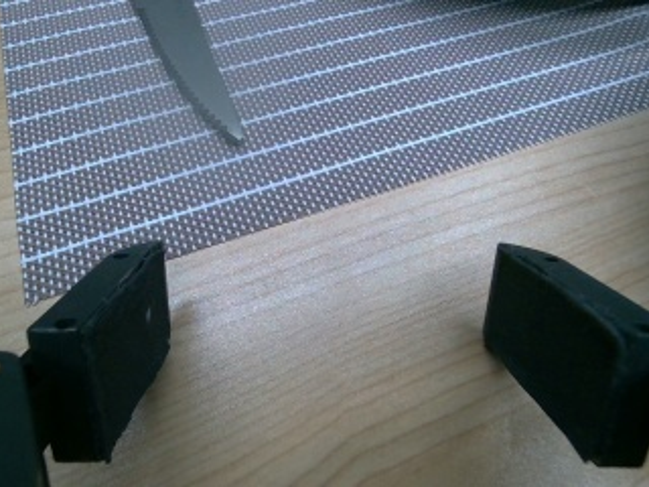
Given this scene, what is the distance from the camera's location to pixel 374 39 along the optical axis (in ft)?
0.510

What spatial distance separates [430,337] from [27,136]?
0.127 meters

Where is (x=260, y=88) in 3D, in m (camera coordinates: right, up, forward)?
(-0.021, 0.050, 0.140)

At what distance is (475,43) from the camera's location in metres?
0.158

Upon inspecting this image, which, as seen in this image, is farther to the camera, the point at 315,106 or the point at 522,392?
the point at 315,106

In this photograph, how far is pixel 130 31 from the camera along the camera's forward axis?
15.0 centimetres

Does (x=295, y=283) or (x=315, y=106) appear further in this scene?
(x=315, y=106)

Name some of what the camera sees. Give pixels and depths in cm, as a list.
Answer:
- striped mat (341, 112): 13.7 cm

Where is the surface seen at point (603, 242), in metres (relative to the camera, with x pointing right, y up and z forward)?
(0.072, 0.000, 0.121)

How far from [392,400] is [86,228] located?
0.087m

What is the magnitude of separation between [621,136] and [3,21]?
211 millimetres

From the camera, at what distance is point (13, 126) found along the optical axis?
0.411 feet

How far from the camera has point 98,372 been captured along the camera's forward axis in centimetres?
6.2

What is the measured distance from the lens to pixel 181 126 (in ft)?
0.426

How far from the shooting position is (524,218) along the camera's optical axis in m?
0.123

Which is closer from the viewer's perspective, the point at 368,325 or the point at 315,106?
the point at 368,325

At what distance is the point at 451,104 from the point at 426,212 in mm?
43

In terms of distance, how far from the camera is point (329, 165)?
0.127 metres
